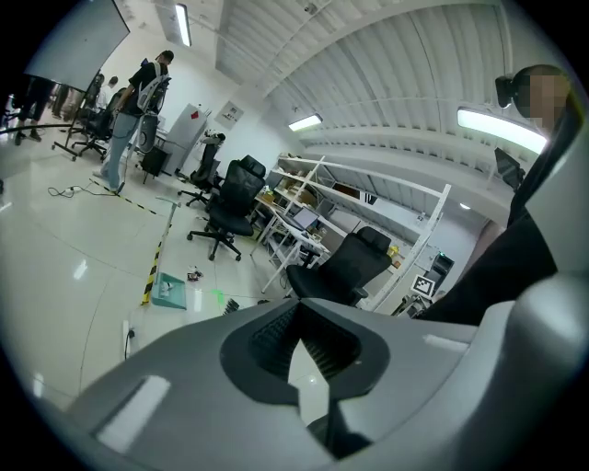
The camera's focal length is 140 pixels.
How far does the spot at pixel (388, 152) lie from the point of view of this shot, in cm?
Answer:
215.1 cm
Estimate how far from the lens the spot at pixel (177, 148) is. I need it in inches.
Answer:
84.1 in
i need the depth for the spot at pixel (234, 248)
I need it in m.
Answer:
1.611 m
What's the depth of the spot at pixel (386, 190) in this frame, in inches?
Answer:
67.7 in
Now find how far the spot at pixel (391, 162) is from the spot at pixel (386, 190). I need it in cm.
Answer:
88.1 cm
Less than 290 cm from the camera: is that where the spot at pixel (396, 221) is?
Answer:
yes
